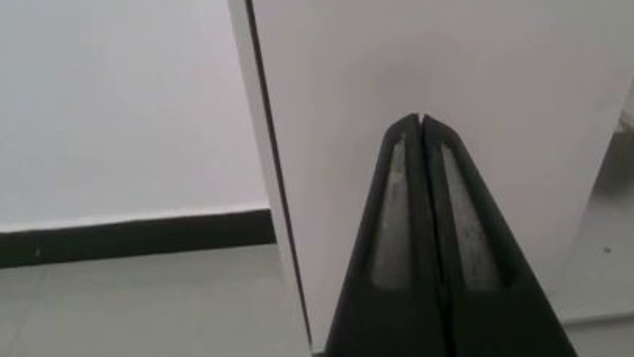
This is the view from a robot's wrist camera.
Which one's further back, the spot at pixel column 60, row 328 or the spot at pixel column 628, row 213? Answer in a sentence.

The spot at pixel column 60, row 328 is more distant.

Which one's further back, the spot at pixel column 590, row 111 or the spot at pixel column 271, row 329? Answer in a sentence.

The spot at pixel column 271, row 329 is more distant.

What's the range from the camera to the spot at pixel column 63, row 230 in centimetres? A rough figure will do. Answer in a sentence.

It's 72cm away.

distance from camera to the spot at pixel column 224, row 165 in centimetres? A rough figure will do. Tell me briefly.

Around 66cm.

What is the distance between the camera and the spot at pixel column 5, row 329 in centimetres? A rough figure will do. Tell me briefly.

Roughly 70cm from the viewpoint.

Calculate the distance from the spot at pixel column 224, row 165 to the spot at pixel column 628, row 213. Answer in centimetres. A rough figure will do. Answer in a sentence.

That's roughly 49cm.

